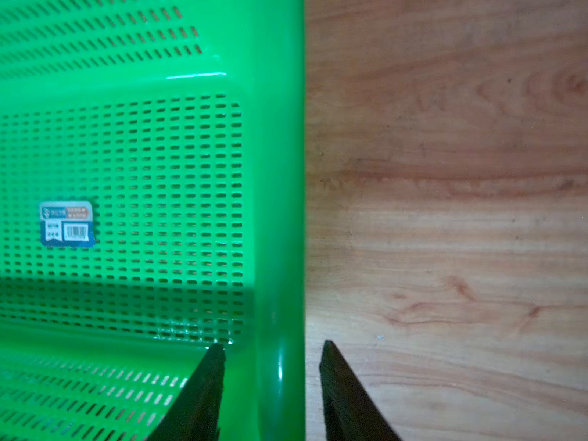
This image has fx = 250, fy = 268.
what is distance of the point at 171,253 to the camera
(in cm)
18cm

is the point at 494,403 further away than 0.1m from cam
yes

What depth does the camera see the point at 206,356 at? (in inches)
3in

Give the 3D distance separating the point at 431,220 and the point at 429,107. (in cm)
7cm

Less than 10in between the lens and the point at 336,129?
yes

